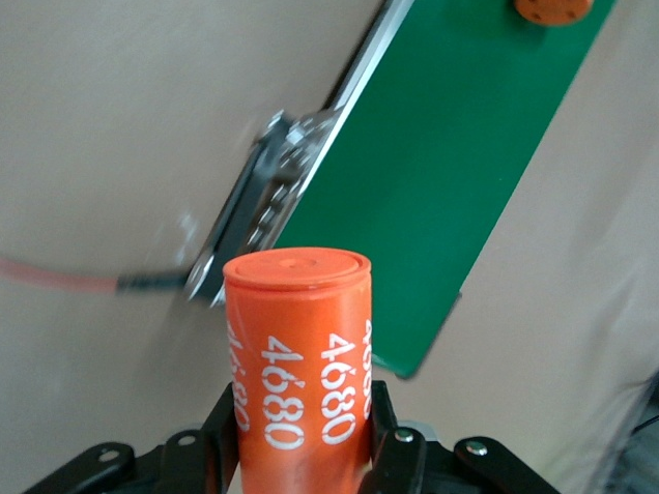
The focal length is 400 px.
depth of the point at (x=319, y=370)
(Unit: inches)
4.3in.

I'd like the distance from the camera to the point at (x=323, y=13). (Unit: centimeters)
28.6cm from the camera.

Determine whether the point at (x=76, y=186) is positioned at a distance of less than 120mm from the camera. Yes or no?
no

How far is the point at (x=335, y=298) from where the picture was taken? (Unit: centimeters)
I'd estimate 10.7cm.

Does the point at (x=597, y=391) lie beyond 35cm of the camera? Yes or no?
yes

